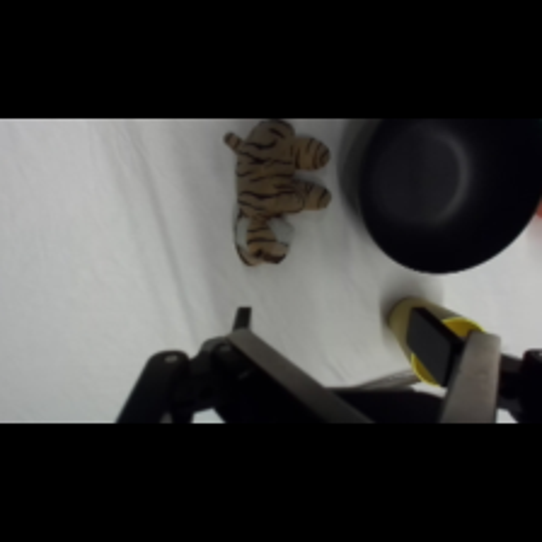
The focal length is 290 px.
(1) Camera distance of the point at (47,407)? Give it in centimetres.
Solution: 38.9 cm from the camera.
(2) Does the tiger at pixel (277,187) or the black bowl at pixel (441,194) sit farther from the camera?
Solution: It would be the black bowl.
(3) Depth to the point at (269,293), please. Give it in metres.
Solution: It's about 0.355 m away.
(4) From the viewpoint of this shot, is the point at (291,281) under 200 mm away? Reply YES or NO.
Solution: NO
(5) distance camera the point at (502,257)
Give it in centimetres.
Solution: Its depth is about 35.3 cm.
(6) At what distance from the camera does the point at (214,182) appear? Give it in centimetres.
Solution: Estimated at 31.6 cm.
